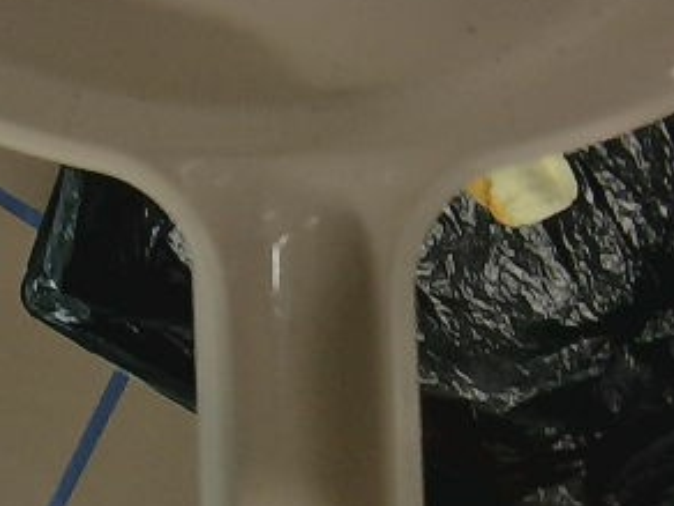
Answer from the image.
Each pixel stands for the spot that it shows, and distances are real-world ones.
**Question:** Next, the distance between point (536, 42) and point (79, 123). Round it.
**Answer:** I'd say 10 centimeters.

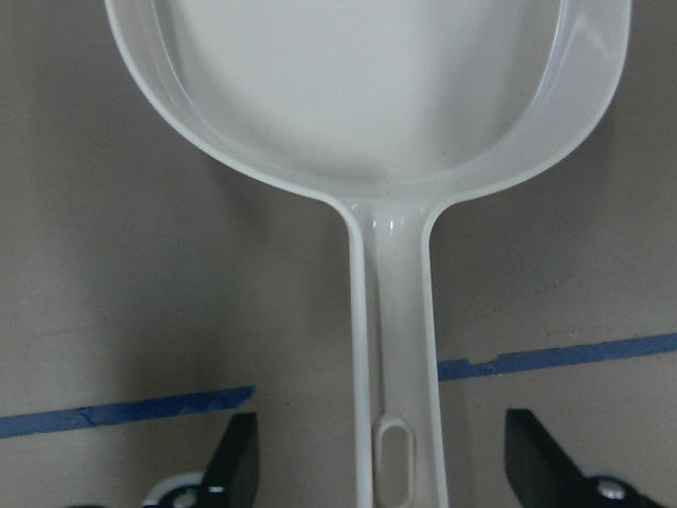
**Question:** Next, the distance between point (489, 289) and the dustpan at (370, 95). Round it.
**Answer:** I'd say 12 centimeters.

